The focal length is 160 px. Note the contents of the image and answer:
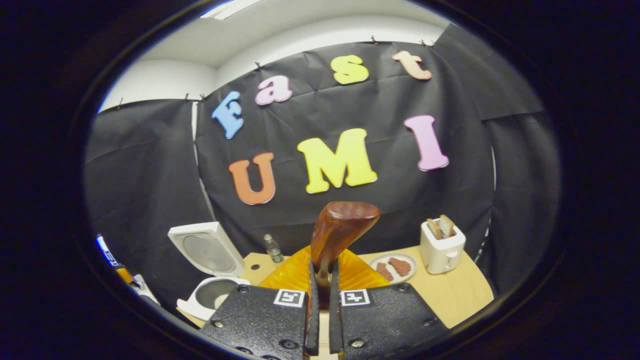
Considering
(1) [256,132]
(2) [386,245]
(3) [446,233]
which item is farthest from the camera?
(1) [256,132]

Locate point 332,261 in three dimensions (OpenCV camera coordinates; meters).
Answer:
(0.008, 0.061, 0.098)

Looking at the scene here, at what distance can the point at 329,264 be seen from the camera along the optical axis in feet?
0.323

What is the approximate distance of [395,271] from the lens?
1.549ft

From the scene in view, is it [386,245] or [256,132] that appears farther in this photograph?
[256,132]

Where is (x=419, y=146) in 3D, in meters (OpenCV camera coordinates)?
(0.483, -0.207, 0.654)

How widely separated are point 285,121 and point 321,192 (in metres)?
0.484

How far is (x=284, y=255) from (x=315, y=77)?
1.216 metres

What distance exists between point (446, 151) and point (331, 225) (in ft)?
2.827

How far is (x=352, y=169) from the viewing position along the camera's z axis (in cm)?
76.0

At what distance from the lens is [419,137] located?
2.131 ft

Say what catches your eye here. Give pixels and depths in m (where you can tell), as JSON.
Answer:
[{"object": "spoon", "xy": [342, 225], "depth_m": 0.074}, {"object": "small bottle", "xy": [273, 248], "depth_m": 0.632}, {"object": "chopstick holder", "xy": [440, 249], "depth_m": 0.341}, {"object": "open cooker", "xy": [210, 292]}]

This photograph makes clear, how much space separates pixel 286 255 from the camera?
2.772 ft

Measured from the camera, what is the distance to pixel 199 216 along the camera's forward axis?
2.487 ft

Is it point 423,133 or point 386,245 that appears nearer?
point 423,133

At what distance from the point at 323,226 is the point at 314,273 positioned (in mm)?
47

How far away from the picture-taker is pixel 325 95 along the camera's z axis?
0.749m

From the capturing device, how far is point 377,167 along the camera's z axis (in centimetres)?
72.8
